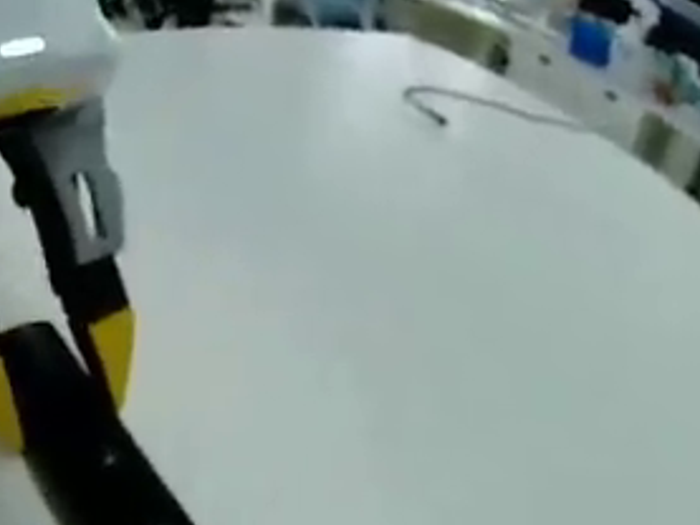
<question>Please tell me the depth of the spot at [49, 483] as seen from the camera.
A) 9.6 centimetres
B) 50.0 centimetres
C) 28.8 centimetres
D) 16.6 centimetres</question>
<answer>D</answer>
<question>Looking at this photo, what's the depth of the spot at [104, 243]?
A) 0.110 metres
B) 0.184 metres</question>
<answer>B</answer>
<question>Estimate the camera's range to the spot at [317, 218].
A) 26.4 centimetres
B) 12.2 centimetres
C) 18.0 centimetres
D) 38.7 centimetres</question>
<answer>D</answer>
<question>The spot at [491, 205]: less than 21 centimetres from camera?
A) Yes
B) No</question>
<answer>B</answer>
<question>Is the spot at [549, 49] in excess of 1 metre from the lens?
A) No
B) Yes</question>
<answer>B</answer>
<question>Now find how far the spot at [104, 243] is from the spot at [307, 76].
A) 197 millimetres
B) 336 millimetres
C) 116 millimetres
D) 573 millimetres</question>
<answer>D</answer>
